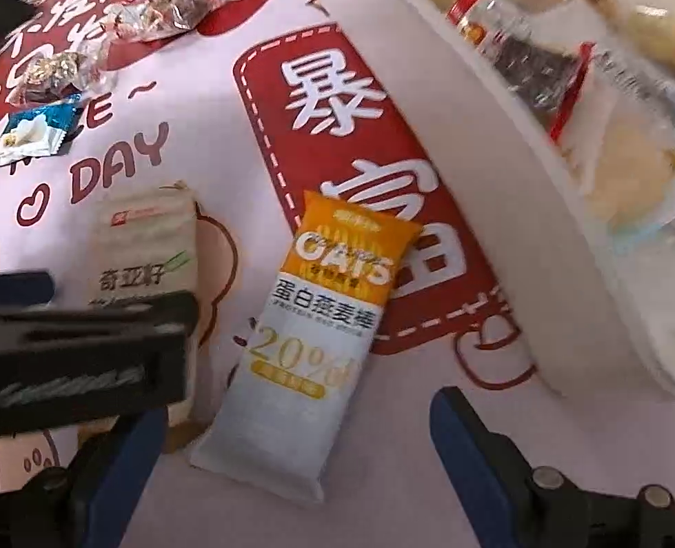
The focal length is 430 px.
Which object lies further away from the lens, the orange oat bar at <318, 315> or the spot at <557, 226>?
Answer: The orange oat bar at <318, 315>.
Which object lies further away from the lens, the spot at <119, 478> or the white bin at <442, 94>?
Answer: The white bin at <442, 94>.
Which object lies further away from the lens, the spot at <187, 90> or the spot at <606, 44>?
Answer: The spot at <187, 90>.
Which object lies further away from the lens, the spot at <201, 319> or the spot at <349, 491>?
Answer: The spot at <201, 319>.
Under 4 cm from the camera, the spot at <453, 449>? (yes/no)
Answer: No.
